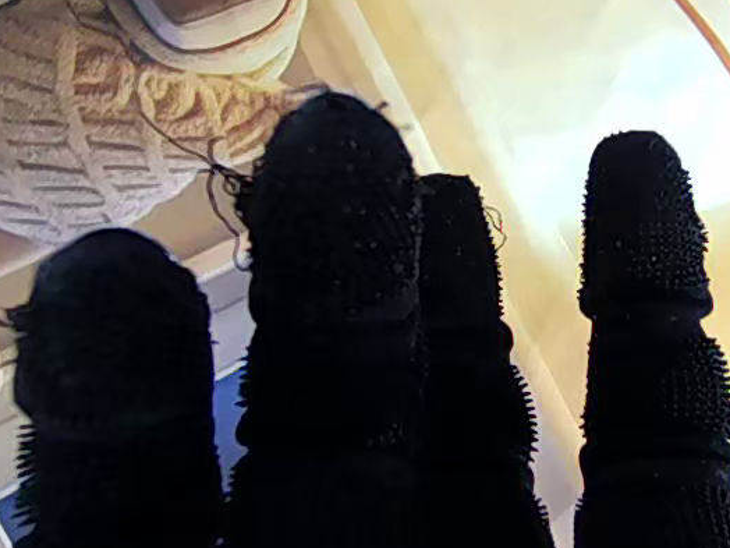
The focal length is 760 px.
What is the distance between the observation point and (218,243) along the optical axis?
516mm

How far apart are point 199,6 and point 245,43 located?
39 mm

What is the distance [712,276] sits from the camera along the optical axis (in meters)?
0.591

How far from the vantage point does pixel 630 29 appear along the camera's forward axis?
0.599 meters

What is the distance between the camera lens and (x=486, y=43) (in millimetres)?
570

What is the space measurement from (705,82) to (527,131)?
0.581 feet

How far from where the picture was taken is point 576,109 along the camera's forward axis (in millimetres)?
581

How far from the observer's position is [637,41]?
0.599 m

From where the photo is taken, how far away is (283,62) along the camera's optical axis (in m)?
0.538

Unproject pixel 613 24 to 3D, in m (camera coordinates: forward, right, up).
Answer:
(0.596, 0.205, 0.205)

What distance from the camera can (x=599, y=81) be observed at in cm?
58.8

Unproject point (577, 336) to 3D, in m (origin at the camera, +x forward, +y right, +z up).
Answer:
(0.558, 0.161, -0.047)

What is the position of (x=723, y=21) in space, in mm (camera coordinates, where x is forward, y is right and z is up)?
(620, 313, 221)

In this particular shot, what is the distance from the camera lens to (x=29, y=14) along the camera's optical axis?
0.518 metres
